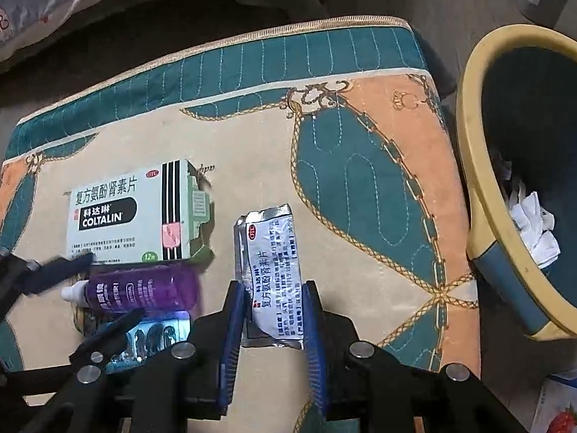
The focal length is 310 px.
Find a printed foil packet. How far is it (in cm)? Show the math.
Pixel: (266, 254)
Edges: (261, 210), (275, 345)
Apparent size = sqrt((275 - 261)**2 + (345 - 210)**2) = 136 px
Actual size ~ 5.6 cm
Depth = focal length * actual size / apparent size = 310 * 5.6 / 136 = 12.8 cm
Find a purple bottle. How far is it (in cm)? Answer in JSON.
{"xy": [159, 287], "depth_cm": 18.5}
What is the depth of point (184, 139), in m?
0.242
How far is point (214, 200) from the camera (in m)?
0.221
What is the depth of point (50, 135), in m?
0.285
